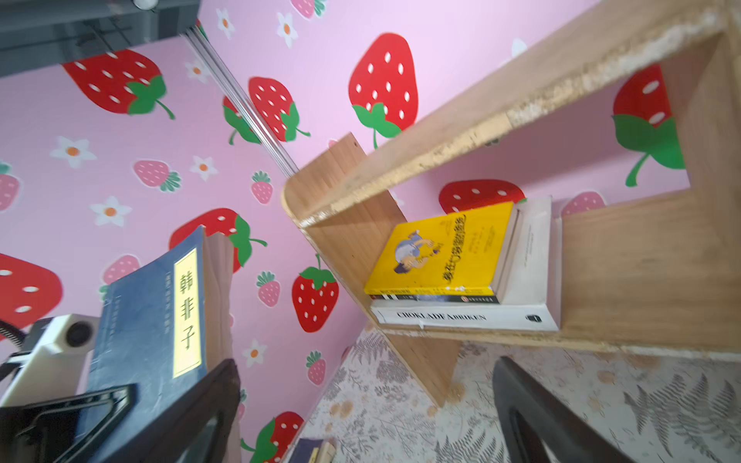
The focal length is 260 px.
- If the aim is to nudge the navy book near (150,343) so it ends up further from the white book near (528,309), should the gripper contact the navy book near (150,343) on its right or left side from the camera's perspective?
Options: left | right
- right
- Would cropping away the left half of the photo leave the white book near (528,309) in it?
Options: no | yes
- yes
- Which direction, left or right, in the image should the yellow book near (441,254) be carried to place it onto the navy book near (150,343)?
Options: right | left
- left
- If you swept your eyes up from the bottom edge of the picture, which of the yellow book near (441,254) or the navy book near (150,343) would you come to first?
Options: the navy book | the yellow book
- the navy book
